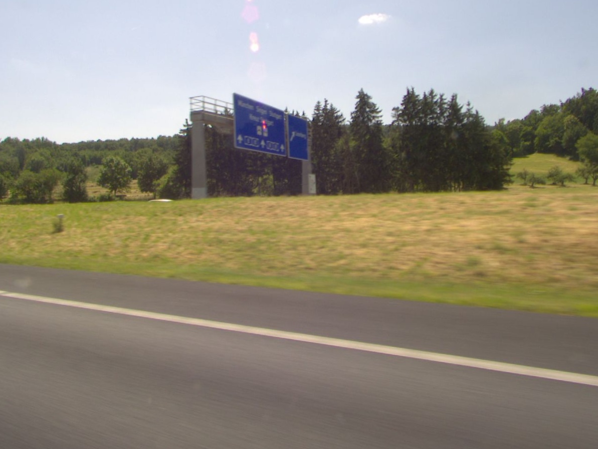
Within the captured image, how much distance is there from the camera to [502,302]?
8.27 metres

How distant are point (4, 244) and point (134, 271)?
11.9 metres

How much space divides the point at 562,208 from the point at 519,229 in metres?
3.34

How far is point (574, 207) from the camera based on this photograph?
15831 millimetres

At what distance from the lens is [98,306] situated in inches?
304

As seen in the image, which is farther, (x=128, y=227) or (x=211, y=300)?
(x=128, y=227)

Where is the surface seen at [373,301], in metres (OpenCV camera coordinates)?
(1.25, 1.25, 8.52)

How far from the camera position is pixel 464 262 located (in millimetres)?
12133

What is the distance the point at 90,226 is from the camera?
21.8 m

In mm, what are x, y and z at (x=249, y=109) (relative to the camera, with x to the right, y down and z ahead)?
(-3970, -8857, 39145)

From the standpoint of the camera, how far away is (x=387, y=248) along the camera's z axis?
13.6 metres

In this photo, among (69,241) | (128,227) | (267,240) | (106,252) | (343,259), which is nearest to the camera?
(343,259)

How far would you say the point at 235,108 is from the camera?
37.0 metres

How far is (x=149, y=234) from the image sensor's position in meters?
18.4

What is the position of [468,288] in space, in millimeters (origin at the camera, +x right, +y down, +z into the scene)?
(3447, 1259, 10340)

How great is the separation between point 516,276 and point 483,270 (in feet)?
2.24

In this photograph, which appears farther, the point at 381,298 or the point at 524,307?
the point at 381,298

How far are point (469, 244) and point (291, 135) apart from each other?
34689 millimetres

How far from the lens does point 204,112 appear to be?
111 ft

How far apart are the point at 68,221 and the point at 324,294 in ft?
60.9

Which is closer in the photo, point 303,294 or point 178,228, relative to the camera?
point 303,294

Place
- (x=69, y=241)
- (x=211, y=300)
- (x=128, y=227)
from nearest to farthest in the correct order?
(x=211, y=300) → (x=69, y=241) → (x=128, y=227)

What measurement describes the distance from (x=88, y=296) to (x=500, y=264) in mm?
9084
